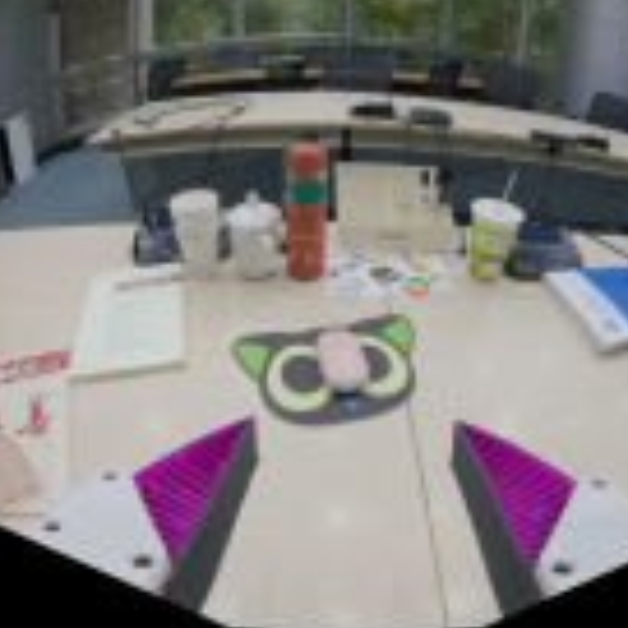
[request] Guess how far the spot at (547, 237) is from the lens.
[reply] 0.707 meters
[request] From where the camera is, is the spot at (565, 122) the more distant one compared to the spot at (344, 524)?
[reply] yep
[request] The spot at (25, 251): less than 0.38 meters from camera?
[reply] nope
